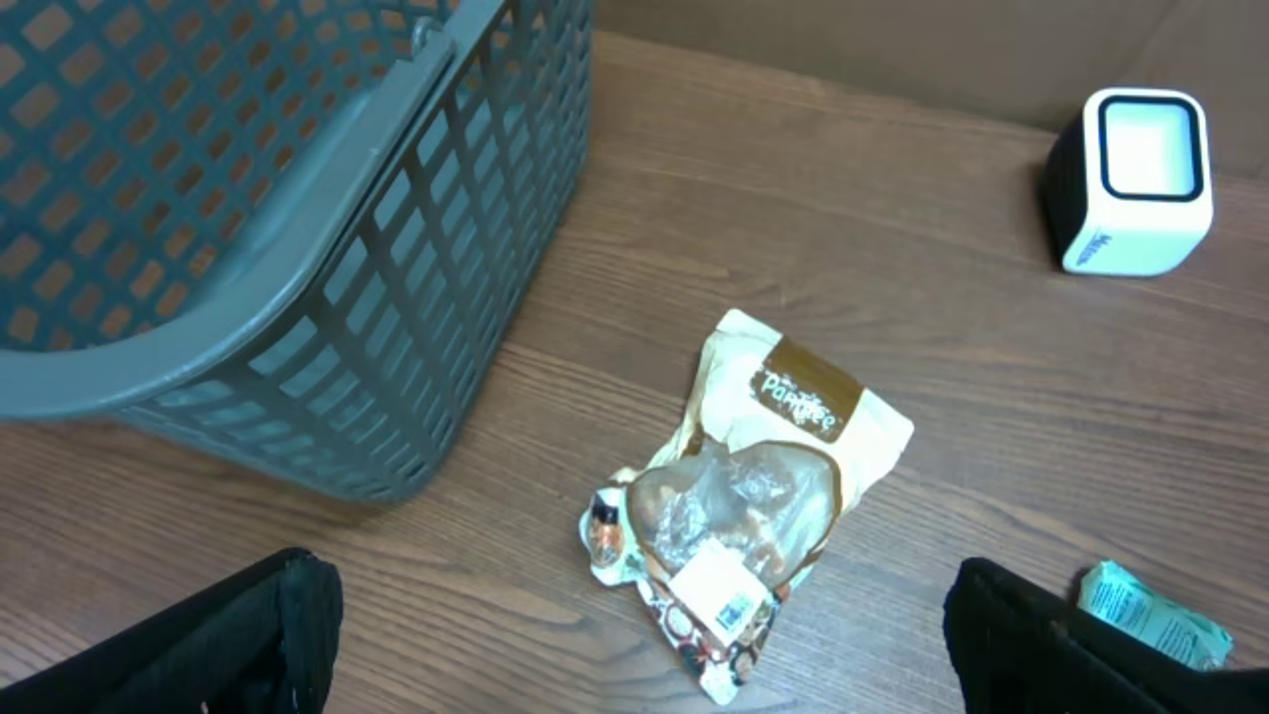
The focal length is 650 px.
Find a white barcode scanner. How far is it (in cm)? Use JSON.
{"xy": [1125, 171], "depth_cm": 47.2}
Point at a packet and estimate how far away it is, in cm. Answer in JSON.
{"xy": [702, 526], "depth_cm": 38.6}
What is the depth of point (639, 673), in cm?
38.5
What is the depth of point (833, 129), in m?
0.595
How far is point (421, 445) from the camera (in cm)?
36.1
